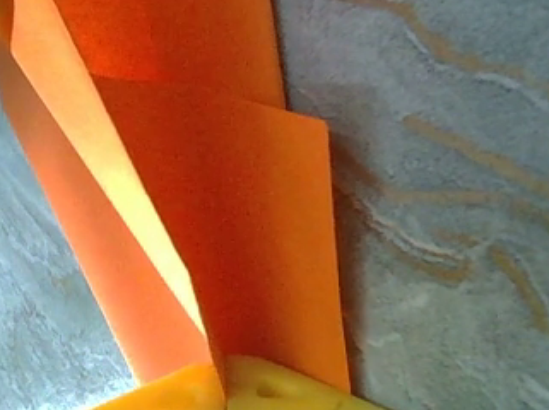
A string stretched from pixel x=219, y=26 to pixel x=159, y=122 would measure 1.4 cm.
In camera coordinates, pixel x=383, y=284 has a depth of 7.6 cm.
Between pixel x=0, y=17 and pixel x=358, y=199, the distance is 4.7 cm.
Relative to the camera, pixel x=219, y=26 sits at a depth of 7.8 cm.
